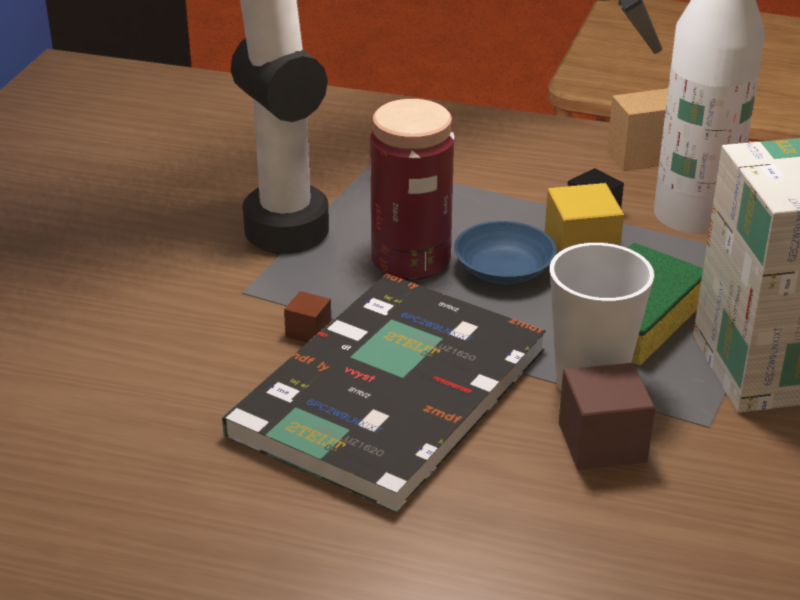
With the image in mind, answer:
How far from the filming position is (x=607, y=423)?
1015 millimetres

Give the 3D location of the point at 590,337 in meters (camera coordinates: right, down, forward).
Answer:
(0.142, 0.028, 1.055)

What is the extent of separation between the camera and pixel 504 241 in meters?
1.272

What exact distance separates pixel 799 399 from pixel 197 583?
481 millimetres

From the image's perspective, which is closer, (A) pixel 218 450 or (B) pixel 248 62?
(A) pixel 218 450

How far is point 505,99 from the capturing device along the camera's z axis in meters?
3.155

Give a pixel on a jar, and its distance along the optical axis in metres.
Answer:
[411,188], 1.177 metres

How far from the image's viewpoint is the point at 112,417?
1086 millimetres

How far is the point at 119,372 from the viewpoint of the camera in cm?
113.1

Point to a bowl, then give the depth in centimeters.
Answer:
[505, 251], 126.8 centimeters

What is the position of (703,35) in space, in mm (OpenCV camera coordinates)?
(257, -224, 1199)

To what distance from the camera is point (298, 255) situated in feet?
4.164

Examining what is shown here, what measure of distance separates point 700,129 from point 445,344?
0.315m

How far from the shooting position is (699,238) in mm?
1296

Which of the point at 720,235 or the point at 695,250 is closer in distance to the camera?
the point at 720,235

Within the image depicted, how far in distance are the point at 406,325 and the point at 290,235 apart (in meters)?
0.167

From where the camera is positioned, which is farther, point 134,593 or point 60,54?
point 60,54

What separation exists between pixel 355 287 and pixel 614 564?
0.377 metres

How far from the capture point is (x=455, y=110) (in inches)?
59.09
